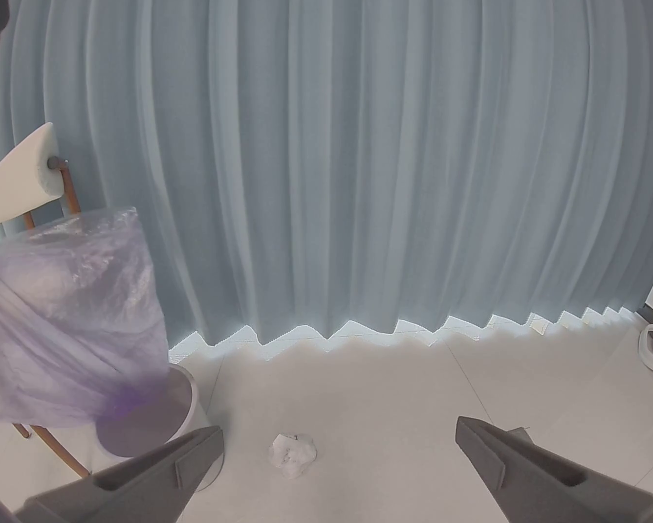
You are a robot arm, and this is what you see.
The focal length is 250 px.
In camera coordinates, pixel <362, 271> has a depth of 31.5 inches.
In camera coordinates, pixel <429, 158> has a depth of 24.8 inches.
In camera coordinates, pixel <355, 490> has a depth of 15.7 inches.
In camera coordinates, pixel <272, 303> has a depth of 30.4 inches.
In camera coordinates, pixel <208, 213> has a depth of 27.0 inches.
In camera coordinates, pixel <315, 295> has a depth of 31.2 inches.
